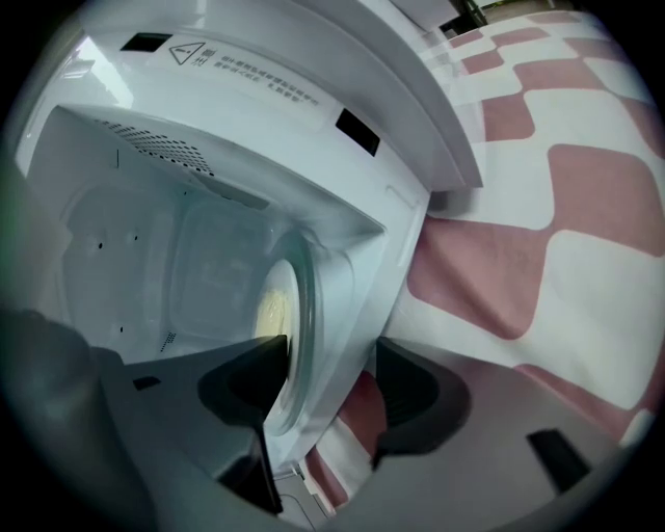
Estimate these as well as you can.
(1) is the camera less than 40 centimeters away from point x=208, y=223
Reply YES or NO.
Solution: YES
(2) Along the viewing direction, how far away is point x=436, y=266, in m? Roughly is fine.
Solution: 0.10 meters
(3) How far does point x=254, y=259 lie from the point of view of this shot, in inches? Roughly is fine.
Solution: 11 inches
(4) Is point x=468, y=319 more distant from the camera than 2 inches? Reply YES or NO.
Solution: YES
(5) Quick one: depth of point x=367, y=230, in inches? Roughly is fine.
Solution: 3 inches
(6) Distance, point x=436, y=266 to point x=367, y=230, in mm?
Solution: 57 millimeters
